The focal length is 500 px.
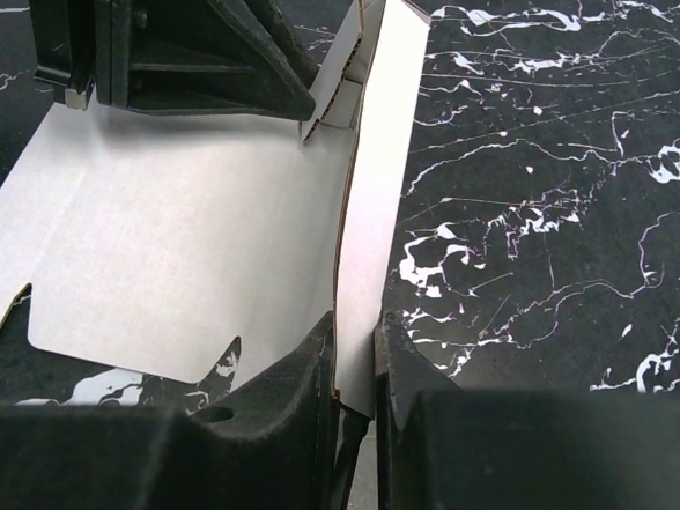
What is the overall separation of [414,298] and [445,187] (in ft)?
0.221

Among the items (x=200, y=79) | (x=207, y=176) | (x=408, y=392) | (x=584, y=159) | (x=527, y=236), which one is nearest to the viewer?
(x=408, y=392)

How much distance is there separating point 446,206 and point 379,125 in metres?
0.107

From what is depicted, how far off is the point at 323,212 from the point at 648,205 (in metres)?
0.202

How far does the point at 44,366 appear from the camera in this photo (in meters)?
0.189

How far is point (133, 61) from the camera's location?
7.29 inches

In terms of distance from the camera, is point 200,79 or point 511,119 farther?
point 511,119

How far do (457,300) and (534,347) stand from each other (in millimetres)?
44

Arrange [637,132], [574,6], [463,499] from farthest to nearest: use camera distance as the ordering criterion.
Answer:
1. [574,6]
2. [637,132]
3. [463,499]

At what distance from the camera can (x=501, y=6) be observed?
0.339 m

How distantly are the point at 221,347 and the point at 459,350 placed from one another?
4.07 inches

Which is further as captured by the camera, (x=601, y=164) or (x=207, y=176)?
(x=601, y=164)

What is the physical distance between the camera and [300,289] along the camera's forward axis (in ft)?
0.714

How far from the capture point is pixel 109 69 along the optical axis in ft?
0.603

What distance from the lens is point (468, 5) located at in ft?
1.090

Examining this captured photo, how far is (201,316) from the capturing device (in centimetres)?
20.5

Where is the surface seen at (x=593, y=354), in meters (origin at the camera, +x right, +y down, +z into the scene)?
(0.126, 0.049, 0.237)

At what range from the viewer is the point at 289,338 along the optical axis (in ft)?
0.682

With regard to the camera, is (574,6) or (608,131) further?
(574,6)

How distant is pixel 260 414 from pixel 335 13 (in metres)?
0.282

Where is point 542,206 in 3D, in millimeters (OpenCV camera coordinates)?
(113, -27, 270)

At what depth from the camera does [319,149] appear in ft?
0.822

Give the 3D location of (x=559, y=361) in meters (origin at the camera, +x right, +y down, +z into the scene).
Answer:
(0.105, 0.051, 0.231)
